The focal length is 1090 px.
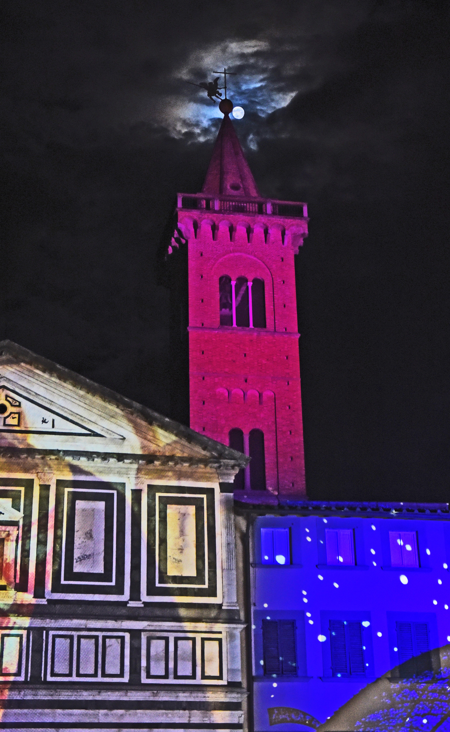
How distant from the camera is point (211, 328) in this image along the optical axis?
43938 millimetres

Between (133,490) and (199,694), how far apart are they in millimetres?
5409

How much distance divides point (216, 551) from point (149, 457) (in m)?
3.00

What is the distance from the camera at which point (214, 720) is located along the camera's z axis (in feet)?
87.3

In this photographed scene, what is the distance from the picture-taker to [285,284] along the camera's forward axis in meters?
45.7

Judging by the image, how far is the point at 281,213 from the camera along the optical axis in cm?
4672

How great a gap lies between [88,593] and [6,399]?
5.45 m

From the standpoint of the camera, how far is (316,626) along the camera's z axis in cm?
2880

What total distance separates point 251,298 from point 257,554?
1822 centimetres

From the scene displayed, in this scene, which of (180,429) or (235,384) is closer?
(180,429)

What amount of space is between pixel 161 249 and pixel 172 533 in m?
22.9

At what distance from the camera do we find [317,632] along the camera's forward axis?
2875cm

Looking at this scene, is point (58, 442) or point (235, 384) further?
point (235, 384)

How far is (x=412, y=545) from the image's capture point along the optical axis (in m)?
30.1

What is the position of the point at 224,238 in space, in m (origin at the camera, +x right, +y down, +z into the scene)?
(-0.02, -5.37, 45.94)

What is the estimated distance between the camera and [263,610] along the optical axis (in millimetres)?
28656

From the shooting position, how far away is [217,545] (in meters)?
28.3

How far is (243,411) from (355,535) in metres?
13.8

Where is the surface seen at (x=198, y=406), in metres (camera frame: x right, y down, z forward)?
(-1.05, 1.60, 42.62)

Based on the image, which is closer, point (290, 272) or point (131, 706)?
point (131, 706)

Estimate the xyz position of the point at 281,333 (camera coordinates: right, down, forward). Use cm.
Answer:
(229, -130, 4434)
